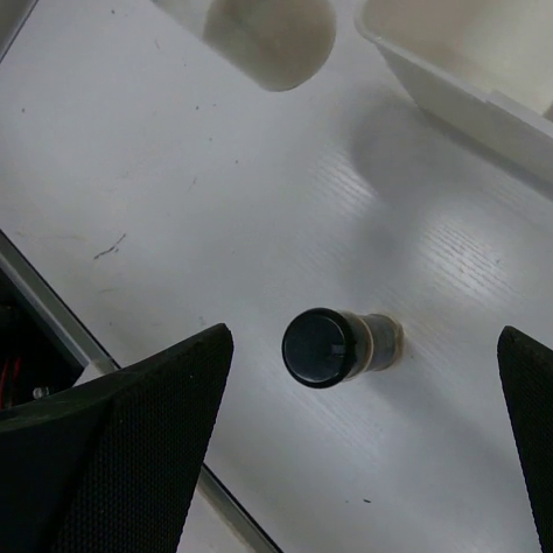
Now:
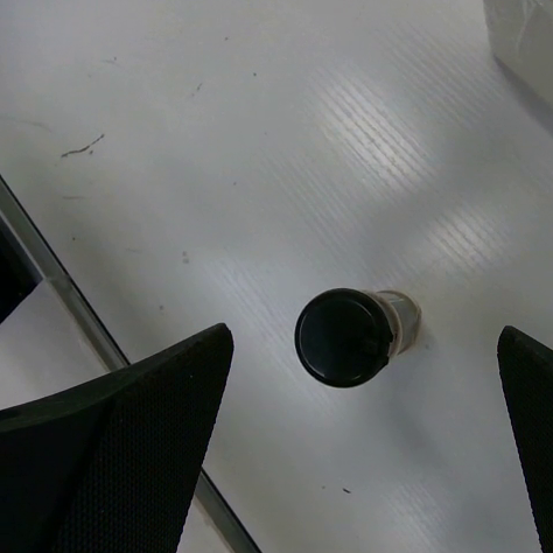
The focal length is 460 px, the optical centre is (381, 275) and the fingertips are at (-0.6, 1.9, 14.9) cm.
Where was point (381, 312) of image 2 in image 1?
[346, 322]
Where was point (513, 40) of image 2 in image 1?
[420, 91]
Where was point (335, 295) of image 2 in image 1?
[310, 314]
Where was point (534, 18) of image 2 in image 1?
[419, 73]
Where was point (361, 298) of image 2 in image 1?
[329, 313]
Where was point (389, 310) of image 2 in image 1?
[355, 321]
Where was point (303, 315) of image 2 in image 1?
[287, 334]
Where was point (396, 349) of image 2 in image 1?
[368, 353]
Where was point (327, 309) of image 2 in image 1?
[304, 326]
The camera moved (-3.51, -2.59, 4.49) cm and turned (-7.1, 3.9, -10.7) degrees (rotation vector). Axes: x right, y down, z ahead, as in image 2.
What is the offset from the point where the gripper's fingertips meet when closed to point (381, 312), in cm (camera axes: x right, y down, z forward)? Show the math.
Same point in image 1: (346, 322)
Lens distortion: small
With the camera's turn undone = (346, 322) rotated by (7.1, -3.9, 10.7) degrees = (312, 255)
Shift in x = 312 - 381 = -69 px
Pixels from centre = 312 - 381 = -69 px
Depth = (focal length * move right - pixels from centre * move ahead) / shift = (460 * (-3.51) - (-69) * 4.49) / (-69) = (-1614.6 - (-309.81)) / (-69) = -1304.79 / (-69) = 18.9 cm
Right of the camera = (x - centre x) * depth / focal length = (381 - 381) * 18.9 / 460 = 0.0 cm
Down from the camera = (y - centre y) * depth / focal length = (312 - 275) * 18.9 / 460 = 1.5 cm
Offset = (right, down, depth) - fingertips = (0.0, 1.5, 18.9) - (-0.6, 1.9, 14.9) = (0.6, -0.4, 4.0) cm
Is that point where the fingertips would close? no
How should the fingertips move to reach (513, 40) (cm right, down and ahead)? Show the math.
Same point in image 1: (420, 91)
Lens distortion: small
With the camera's turn undone = (420, 91) rotated by (7.1, -3.9, 10.7) degrees = (431, 31)
Shift in x = 431 - 513 = -82 px
Pixels from centre = 431 - 381 = 50 px
Depth = (focal length * move right - pixels from centre * move ahead) / shift = (460 * (-3.51) - 50 * 4.49) / (-82) = (-1614.6 - 224.5) / (-82) = -1839.1 / (-82) = 22.4 cm
Right of the camera ~ 6.5 cm
Down from the camera ~ -11.7 cm
Offset = (right, down, depth) - fingertips = (6.5, -11.7, 22.4) - (-0.6, 1.9, 14.9) = (7.1, -13.6, 7.5) cm
Is that point where the fingertips would close? no
